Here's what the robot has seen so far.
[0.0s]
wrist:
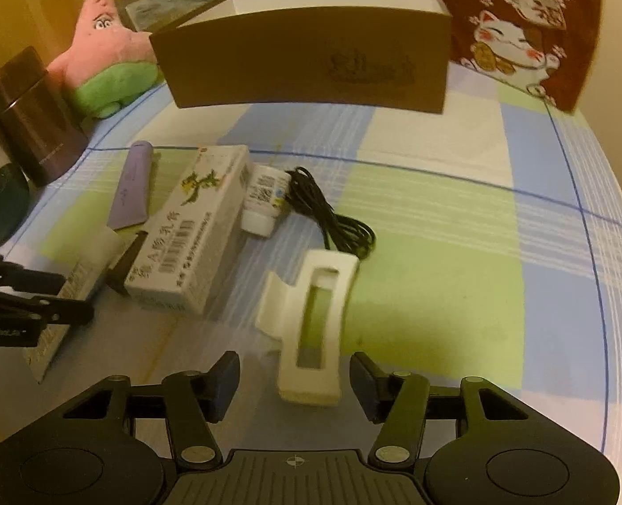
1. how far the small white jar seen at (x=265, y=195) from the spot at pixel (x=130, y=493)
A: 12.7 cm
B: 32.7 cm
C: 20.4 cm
C
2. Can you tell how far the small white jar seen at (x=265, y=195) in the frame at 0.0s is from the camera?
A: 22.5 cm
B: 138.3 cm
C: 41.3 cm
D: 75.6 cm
A
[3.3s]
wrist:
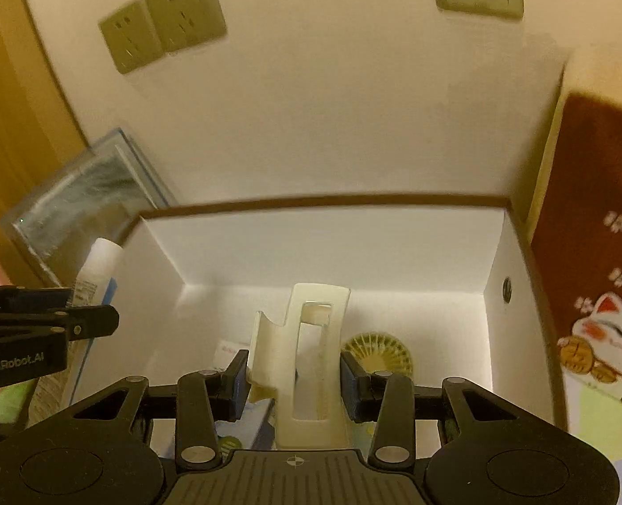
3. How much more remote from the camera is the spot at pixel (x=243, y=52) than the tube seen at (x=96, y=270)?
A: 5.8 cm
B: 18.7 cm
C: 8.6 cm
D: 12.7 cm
D
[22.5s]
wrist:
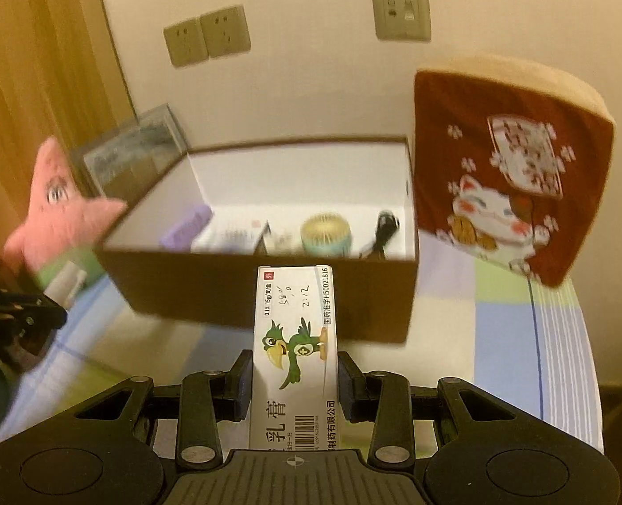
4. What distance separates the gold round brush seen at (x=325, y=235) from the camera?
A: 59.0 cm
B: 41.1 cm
B
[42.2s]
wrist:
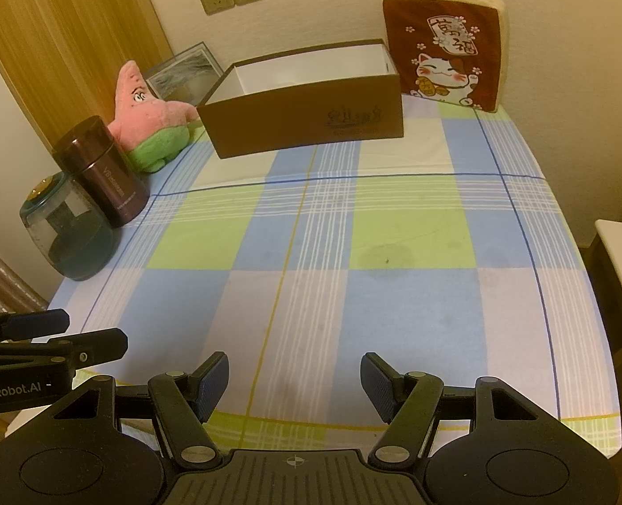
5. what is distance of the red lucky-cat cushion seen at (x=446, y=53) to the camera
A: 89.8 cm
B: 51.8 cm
B
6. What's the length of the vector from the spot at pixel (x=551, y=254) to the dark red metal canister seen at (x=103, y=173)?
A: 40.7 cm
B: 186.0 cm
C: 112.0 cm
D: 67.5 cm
D
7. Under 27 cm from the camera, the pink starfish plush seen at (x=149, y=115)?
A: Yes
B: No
B
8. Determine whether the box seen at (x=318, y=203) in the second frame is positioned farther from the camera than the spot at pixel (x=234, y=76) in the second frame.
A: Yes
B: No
B
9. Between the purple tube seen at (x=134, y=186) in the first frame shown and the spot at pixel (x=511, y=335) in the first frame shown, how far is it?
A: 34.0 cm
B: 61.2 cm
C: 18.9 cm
A
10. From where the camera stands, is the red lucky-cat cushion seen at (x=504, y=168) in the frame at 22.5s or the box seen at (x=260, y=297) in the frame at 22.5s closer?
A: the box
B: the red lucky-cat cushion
A
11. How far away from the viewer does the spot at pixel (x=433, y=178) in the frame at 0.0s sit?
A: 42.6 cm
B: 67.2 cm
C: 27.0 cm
C
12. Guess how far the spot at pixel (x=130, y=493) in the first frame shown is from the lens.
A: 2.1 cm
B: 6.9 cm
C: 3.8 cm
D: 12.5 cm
C
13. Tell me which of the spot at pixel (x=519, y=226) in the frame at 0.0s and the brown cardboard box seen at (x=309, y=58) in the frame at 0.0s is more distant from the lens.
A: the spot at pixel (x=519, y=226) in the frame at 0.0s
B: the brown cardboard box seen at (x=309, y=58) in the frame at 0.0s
B
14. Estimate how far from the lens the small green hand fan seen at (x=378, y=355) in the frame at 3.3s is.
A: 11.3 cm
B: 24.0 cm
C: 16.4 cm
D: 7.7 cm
B
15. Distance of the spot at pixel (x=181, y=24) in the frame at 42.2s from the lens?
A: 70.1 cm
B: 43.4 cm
A
